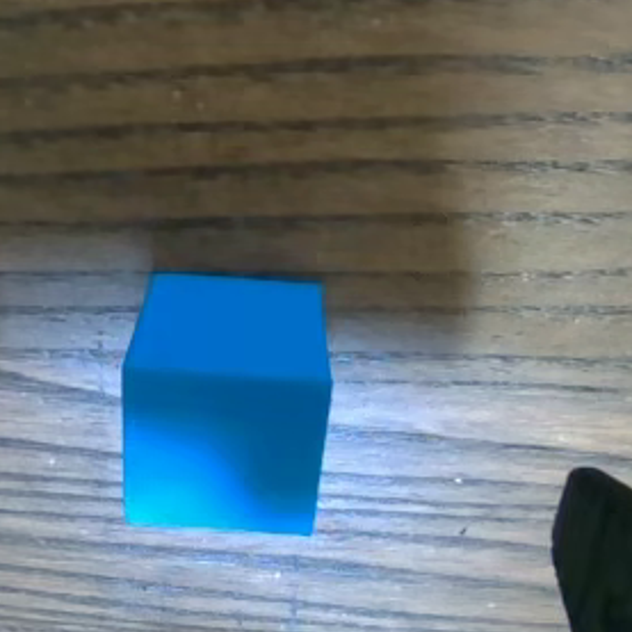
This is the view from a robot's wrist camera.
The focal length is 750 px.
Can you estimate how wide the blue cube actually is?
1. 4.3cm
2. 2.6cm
2
